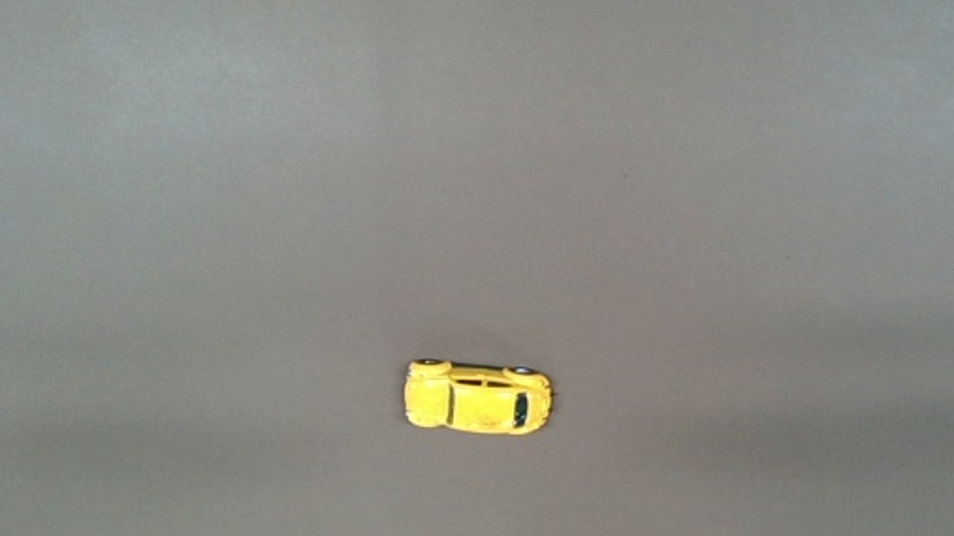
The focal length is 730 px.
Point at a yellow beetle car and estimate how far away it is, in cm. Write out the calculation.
Pixel: (478, 397)
Endpoints: (403, 392), (553, 405)
Size in the image = sqrt((553 - 403)^2 + (405 - 392)^2) = 151 px
Actual size: about 10.8 cm
Depth = focal length * actual size / size in the image = 730 * 10.8 / 151 = 52.2 cm
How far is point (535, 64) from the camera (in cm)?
49.7
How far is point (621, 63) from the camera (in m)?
0.494
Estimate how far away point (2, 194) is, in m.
0.529
